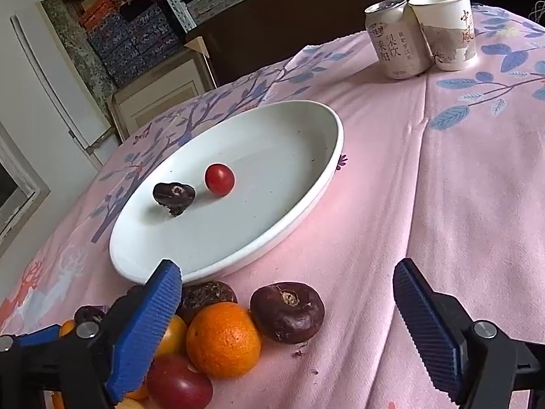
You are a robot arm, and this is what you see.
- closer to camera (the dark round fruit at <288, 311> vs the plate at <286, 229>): The dark round fruit
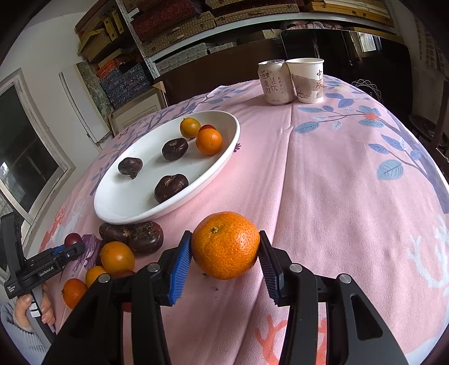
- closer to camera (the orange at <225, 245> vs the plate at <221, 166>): The orange
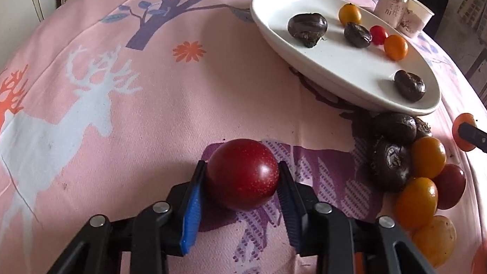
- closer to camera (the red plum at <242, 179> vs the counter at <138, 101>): The red plum
